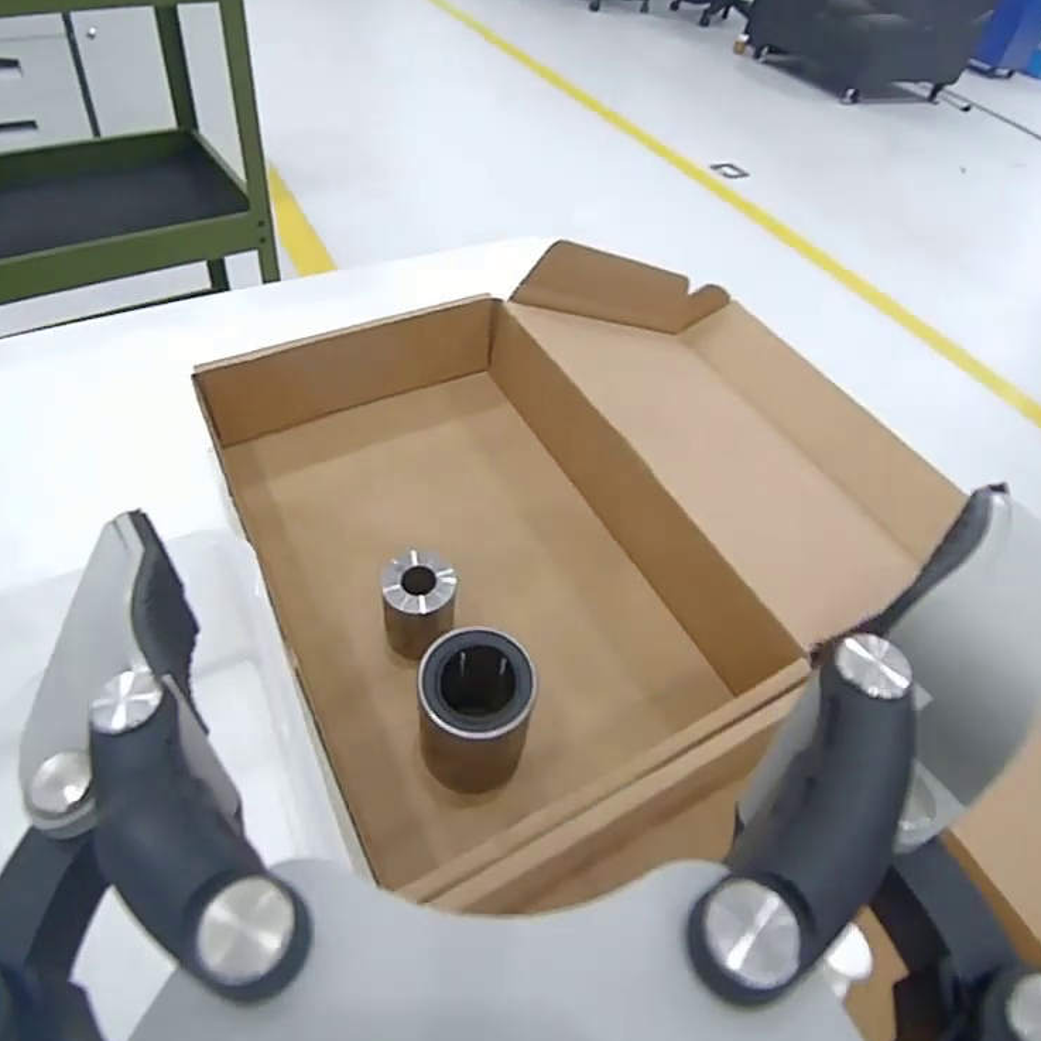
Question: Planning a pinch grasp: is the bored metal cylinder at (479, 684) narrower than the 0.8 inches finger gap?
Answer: No.

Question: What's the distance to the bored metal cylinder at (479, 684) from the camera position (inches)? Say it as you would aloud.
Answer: Twelve inches.

